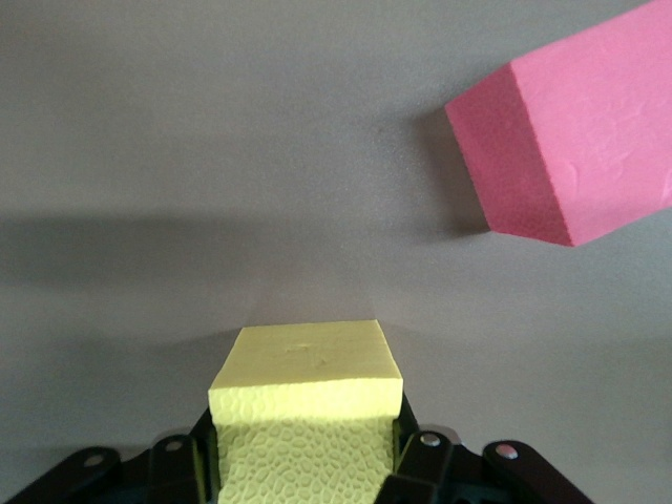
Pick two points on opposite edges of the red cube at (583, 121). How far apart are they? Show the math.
Physical size ≈ 6.0 cm
Endpoints: (551, 44), (626, 223)
Size in pixels = sqrt((626 - 551)^2 + (223 - 44)^2) = 194 px
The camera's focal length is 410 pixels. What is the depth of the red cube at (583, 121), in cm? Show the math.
Distance from the camera = focal length * physical size / size in pixels = 410 * 6.0 / 194 = 12.7 cm
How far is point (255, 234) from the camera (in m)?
0.182
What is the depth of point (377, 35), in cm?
17.1
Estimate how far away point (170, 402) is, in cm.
19.2
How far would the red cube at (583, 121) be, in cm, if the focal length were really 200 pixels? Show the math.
Distance from the camera = focal length * physical size / size in pixels = 200 * 6.0 / 194 = 6.2 cm
